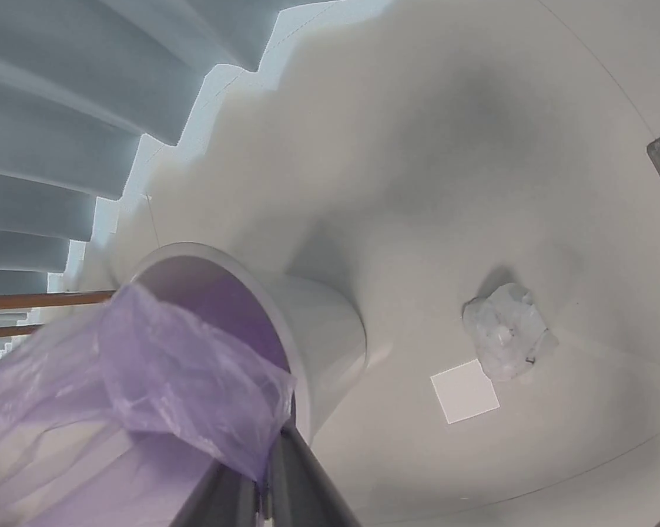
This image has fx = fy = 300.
Ranking the spot at pixel x=120, y=85 and the spot at pixel x=60, y=26 by depth, the farther comes out as the spot at pixel x=120, y=85.
The range from the camera to the spot at pixel x=379, y=230 is 40.4 cm.
The camera depth at the spot at pixel x=328, y=463 is 40.2 cm.
Relative to the camera, the spot at pixel x=302, y=51 sits at a depth of 45.5 cm.
